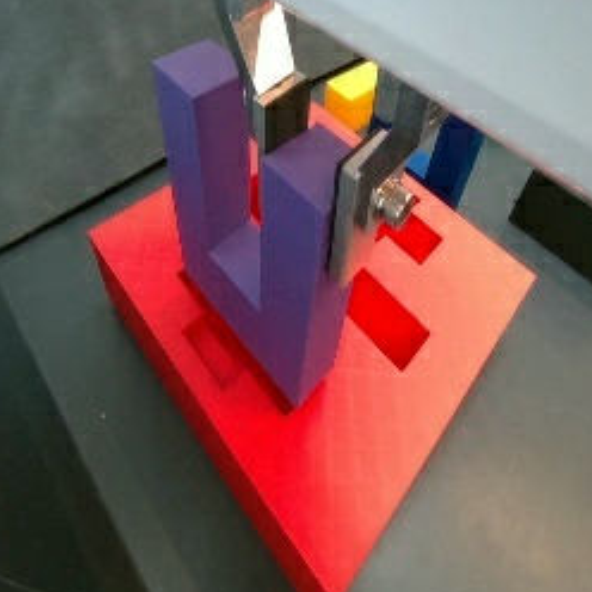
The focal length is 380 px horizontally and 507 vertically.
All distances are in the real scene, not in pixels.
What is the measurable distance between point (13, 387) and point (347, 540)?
19.7 cm

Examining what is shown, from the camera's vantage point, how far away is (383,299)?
0.857 feet

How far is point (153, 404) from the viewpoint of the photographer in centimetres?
25.3

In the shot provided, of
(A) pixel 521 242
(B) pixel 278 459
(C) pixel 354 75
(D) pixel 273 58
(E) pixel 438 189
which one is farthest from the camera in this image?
(C) pixel 354 75

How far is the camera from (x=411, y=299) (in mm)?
253

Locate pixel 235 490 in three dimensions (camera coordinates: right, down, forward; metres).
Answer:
(-0.036, 0.086, 0.217)

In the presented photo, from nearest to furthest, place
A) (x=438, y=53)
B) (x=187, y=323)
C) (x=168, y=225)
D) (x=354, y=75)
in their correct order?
(x=438, y=53) < (x=187, y=323) < (x=168, y=225) < (x=354, y=75)

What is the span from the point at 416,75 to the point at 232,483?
193mm

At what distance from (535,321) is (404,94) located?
0.977 ft

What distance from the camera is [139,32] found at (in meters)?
0.365

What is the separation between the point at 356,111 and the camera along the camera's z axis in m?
0.438

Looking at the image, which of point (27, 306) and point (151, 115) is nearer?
point (27, 306)

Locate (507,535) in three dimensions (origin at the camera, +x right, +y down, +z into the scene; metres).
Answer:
(0.133, 0.113, 0.233)

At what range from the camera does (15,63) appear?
307 millimetres

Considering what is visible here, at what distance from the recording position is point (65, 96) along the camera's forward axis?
32.9cm

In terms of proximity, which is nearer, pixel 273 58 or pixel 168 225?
pixel 273 58

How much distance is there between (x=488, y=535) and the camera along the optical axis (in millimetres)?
232

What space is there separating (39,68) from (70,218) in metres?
0.097

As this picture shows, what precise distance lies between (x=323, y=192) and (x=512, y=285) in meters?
0.205

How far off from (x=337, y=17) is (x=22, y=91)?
344 mm

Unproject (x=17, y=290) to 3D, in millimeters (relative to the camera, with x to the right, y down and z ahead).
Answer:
(-221, -4, 289)

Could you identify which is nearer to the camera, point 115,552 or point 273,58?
point 273,58

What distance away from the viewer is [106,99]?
34.8cm
